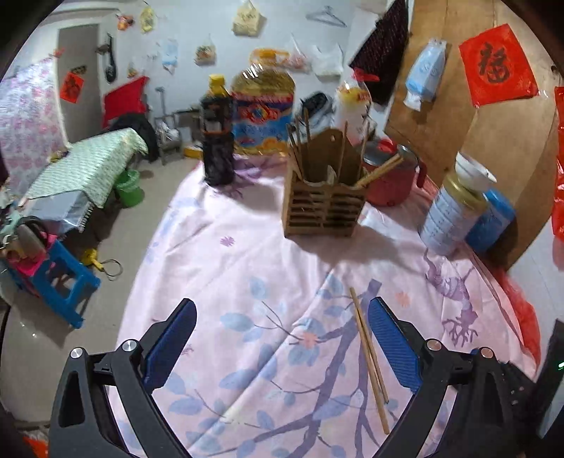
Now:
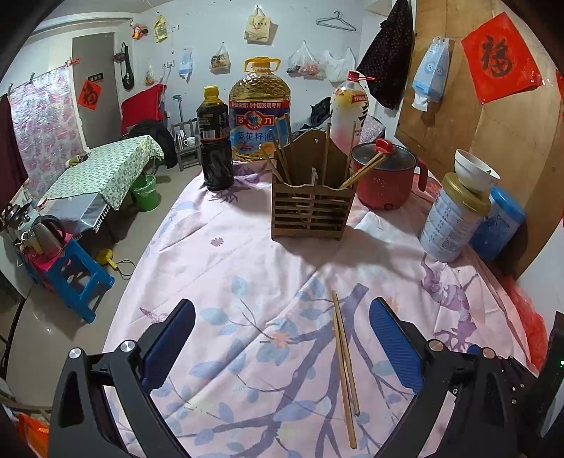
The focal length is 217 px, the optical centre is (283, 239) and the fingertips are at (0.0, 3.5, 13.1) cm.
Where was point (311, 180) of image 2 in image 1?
[328, 179]
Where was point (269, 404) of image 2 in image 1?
[307, 405]
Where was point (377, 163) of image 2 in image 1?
[395, 164]
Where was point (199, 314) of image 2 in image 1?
[218, 319]
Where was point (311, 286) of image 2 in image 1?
[330, 284]
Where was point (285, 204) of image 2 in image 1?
[302, 202]
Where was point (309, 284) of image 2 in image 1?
[328, 282]
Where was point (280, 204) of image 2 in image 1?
[297, 202]
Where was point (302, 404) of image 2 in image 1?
[338, 400]
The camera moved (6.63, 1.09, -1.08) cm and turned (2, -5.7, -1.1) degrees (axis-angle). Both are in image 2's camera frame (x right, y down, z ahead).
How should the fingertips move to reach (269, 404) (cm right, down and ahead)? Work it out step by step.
Match in image 1: (307, 405)
Lens distortion: too large to triangulate
Estimated depth ≈ 22.0 cm
Right of the camera ≈ -1.8 cm
Down from the camera ≈ 21.2 cm
From the fingertips = (right, down, depth) − fingertips = (-1.8, 21.2, 22.0) − (0.0, 3.5, 13.1) = (-1.8, 17.7, 8.9) cm
Between the fingers? no
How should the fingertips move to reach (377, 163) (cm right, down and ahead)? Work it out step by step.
Match in image 1: (395, 164)
Lens distortion: too large to triangulate
Estimated depth ≈ 29.8 cm
Right of the camera ≈ 14.5 cm
Down from the camera ≈ -11.7 cm
From the fingertips = (right, down, depth) − fingertips = (14.5, -11.7, 29.8) − (0.0, 3.5, 13.1) = (14.5, -15.2, 16.7) cm
Between the fingers? no
